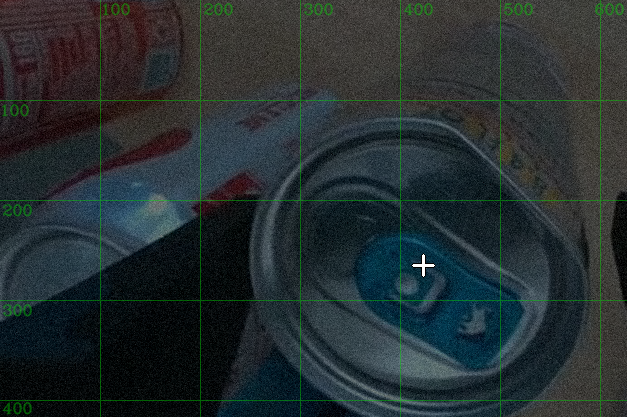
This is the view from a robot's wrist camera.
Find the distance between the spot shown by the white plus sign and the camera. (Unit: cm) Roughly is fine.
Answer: 10cm
